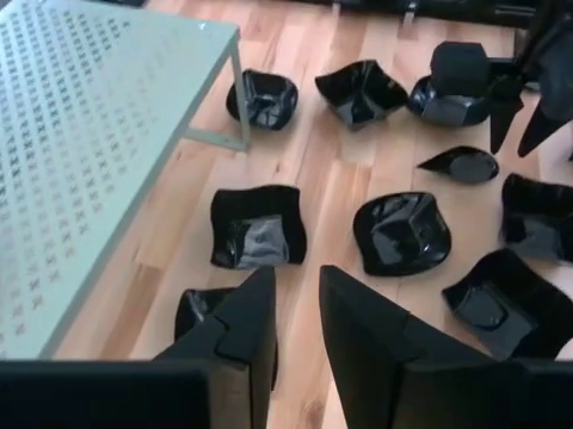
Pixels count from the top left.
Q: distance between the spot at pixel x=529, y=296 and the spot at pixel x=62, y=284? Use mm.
361
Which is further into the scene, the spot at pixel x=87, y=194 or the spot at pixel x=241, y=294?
spot at pixel x=87, y=194
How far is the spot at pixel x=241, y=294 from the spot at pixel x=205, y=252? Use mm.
314
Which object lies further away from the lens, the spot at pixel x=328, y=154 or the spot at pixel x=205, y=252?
spot at pixel x=328, y=154
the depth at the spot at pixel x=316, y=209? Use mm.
415
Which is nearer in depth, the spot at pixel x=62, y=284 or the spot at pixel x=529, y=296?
spot at pixel x=62, y=284
